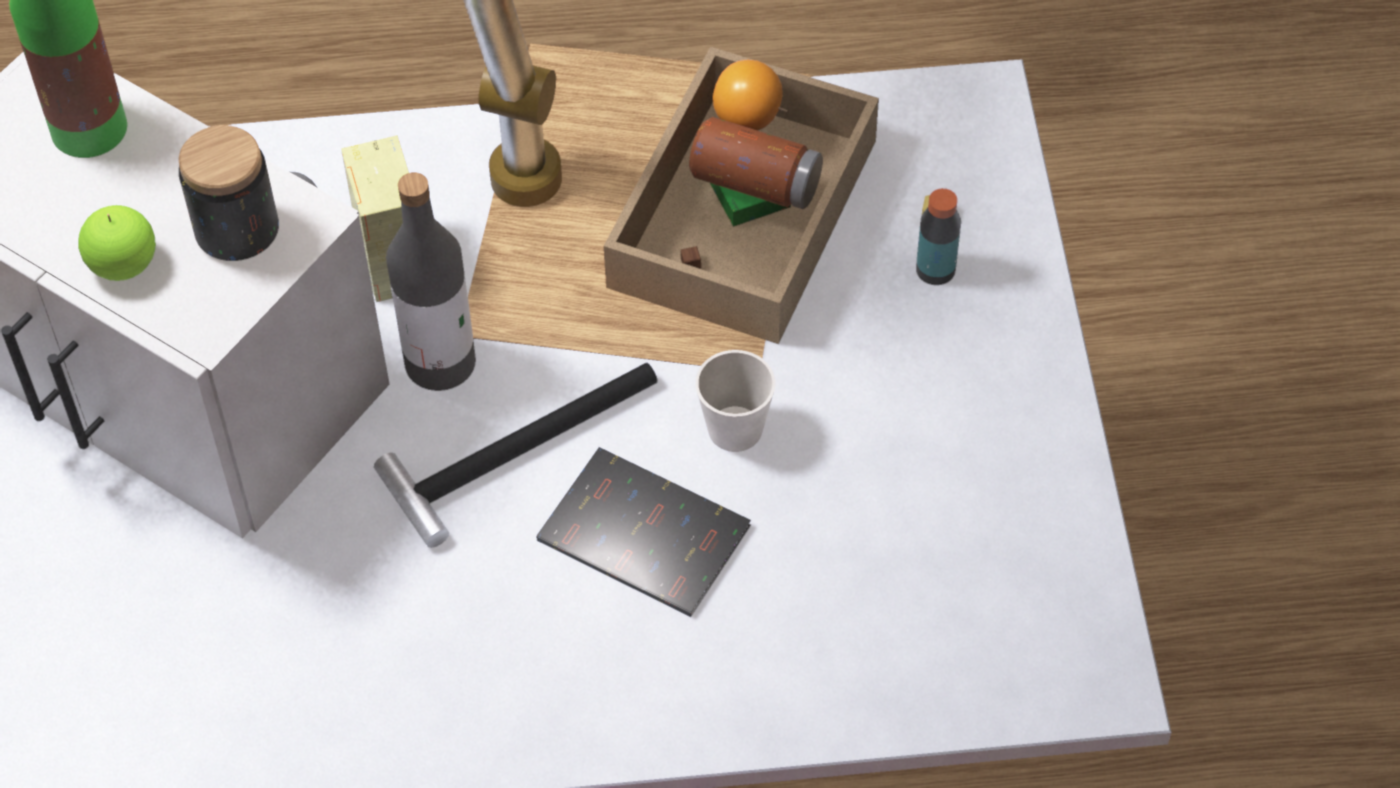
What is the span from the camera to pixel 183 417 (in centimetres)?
260.6

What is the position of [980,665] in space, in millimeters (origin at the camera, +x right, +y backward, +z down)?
(276, -2668, 267)

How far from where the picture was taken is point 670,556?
2728 mm

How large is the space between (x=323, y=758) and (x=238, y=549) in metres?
0.257

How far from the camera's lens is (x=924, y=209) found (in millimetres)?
2965

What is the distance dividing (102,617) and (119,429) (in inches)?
7.48

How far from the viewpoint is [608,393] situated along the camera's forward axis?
2.823m

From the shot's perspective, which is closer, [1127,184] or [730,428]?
[730,428]

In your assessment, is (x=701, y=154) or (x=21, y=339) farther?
(x=701, y=154)

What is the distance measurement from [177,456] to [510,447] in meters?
0.338

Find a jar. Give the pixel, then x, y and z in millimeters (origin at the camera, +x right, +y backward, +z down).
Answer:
(228,193), at (-436, -2505, -185)

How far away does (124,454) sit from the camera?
109.49 inches

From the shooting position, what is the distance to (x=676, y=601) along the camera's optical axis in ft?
8.856

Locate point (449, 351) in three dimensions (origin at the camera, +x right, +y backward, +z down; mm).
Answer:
(-259, -2803, -44)

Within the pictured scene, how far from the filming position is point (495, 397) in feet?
9.353

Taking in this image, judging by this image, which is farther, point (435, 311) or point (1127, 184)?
point (1127, 184)

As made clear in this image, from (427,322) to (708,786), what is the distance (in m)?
0.550

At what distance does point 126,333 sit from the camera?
2.544m
